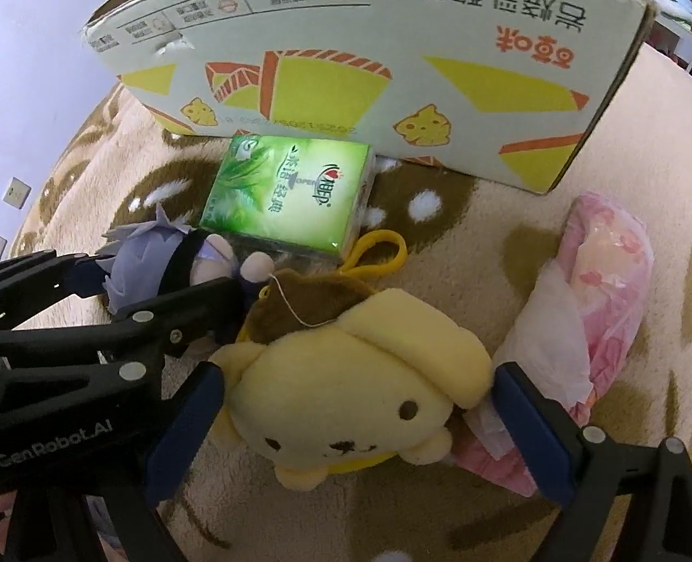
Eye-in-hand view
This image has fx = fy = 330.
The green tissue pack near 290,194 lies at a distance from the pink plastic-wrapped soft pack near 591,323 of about 128 mm.
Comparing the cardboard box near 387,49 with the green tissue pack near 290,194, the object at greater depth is the green tissue pack.
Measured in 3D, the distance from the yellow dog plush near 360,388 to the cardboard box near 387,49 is 104 mm.
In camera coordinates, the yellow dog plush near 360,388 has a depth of 89 mm.
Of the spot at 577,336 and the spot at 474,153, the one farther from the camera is the spot at 474,153.
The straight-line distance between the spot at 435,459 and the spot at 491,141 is 121 mm.
